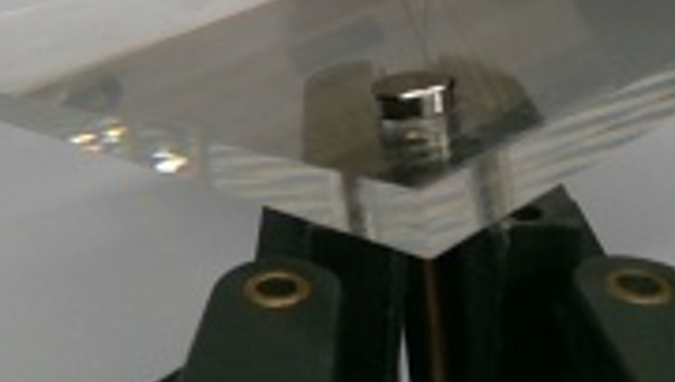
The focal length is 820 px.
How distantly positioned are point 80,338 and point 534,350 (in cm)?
17.0

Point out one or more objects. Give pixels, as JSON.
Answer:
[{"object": "little silver magnet stud", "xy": [410, 106]}]

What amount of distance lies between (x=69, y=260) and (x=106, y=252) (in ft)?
0.036

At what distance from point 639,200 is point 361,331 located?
0.843ft

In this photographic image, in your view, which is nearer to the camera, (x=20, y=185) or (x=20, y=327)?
(x=20, y=327)

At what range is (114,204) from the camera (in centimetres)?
26.1

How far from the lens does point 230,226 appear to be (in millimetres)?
264

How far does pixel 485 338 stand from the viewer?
0.080 meters

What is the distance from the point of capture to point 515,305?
80 mm

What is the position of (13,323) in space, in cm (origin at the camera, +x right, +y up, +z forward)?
(-8.8, -3.6, 22.3)

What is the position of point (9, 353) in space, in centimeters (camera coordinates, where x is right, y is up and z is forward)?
(-8.6, -4.3, 21.7)

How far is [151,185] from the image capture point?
10.65 inches

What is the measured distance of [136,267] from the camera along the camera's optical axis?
0.245m

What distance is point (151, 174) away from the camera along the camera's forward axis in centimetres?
27.4

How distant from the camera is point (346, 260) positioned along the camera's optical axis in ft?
0.270

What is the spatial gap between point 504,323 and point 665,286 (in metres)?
0.015
